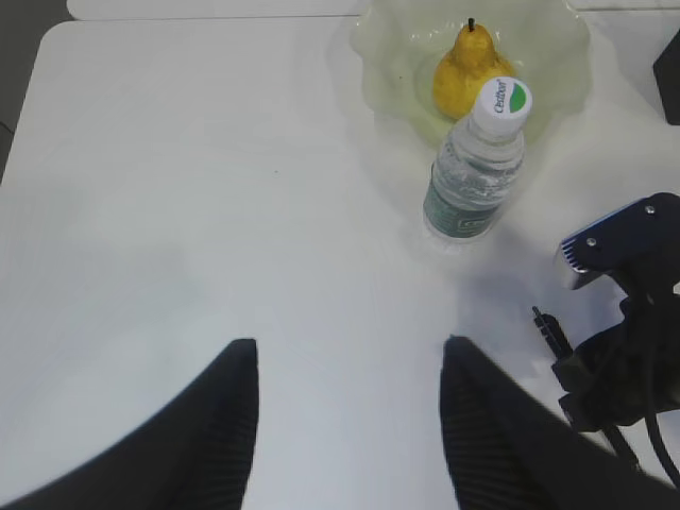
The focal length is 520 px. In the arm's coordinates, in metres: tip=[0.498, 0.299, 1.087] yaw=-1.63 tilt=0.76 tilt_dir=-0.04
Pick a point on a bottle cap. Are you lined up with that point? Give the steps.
Bottle cap: at (502, 108)
Going straight down, the gripper lands at: (349, 432)
Error right in the picture ≈ 0.087 m
Error up in the picture ≈ 0.171 m
Picture right, in the arm's axes = (cos(yaw), sin(yaw)) = (cos(-1.63), sin(-1.63)) = (-0.059, -0.998)
Picture up, in the arm's axes = (-sin(yaw), cos(yaw)) = (0.998, -0.059)
Move = error right × picture right + error up × picture up = 0.087 × (-0.059, -0.998) + 0.171 × (0.998, -0.059) = (0.166, -0.097) m
Goal = tip + move = (0.498, 0.299) + (0.166, -0.097) = (0.664, 0.202) m
Distance to move = √(0.166² + (-0.097)²) = 0.192 m
Lined up (within 0.02 m)? 0.192 ≥ 0.02, so no
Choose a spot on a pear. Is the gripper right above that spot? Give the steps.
Pear: at (473, 63)
Going straight down, the gripper lands at: (349, 432)
Error right in the picture ≈ 0.104 m
Error up in the picture ≈ 0.296 m
Picture right, in the arm's axes = (cos(yaw), sin(yaw)) = (cos(-1.63), sin(-1.63)) = (-0.059, -0.998)
Picture up, in the arm's axes = (-sin(yaw), cos(yaw)) = (0.998, -0.059)
Move = error right × picture right + error up × picture up = 0.104 × (-0.059, -0.998) + 0.296 × (0.998, -0.059) = (0.289, -0.121) m
Goal = tip + move = (0.498, 0.299) + (0.289, -0.121) = (0.787, 0.178) m
Distance to move = √(0.289² + (-0.121)²) = 0.313 m
Lined up (within 0.02 m)? 0.313 ≥ 0.02, so no
